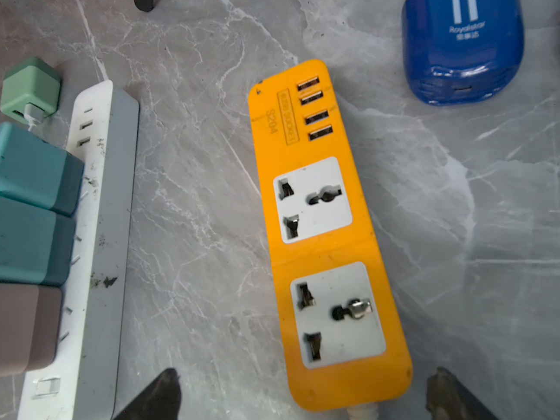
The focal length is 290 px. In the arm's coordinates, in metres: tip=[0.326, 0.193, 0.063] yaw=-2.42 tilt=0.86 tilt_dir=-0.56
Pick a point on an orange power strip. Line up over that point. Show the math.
Orange power strip: at (346, 353)
Spot straight below the gripper: (322, 376)
Offset right in the picture ≈ 0.010 m
Offset up in the picture ≈ 0.008 m
Picture right, in the arm's axes = (cos(yaw), sin(yaw)) = (cos(-2.42), sin(-2.42)) = (-0.751, -0.661)
Picture up, in the arm's axes = (-sin(yaw), cos(yaw)) = (0.661, -0.751)
Move = offset right × picture right + offset up × picture up = 0.010 × (-0.751, -0.661) + 0.008 × (0.661, -0.751) = (-0.002, -0.013) m
New position = tip + move = (0.326, 0.193) + (-0.002, -0.013) = (0.324, 0.180) m
Distance to move = √((-0.002)² + (-0.013)²) = 0.013 m
Lined up before moving (within 0.02 m)? 0.013 < 0.02, so yes
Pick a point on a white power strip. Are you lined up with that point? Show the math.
White power strip: at (66, 405)
Spot straight below the gripper: (322, 376)
Offset right in the picture ≈ -0.138 m
Offset up in the picture ≈ -0.019 m
Picture right, in the arm's axes = (cos(yaw), sin(yaw)) = (cos(-2.42), sin(-2.42)) = (-0.751, -0.661)
Picture up, in the arm's axes = (-sin(yaw), cos(yaw)) = (0.661, -0.751)
Move = offset right × picture right + offset up × picture up = -0.138 × (-0.751, -0.661) + (-0.019) × (0.661, -0.751) = (0.091, 0.105) m
New position = tip + move = (0.326, 0.193) + (0.091, 0.105) = (0.417, 0.298) m
Distance to move = √(0.091² + 0.105²) = 0.139 m
Lined up (within 0.02 m)? 0.139 ≥ 0.02, so no
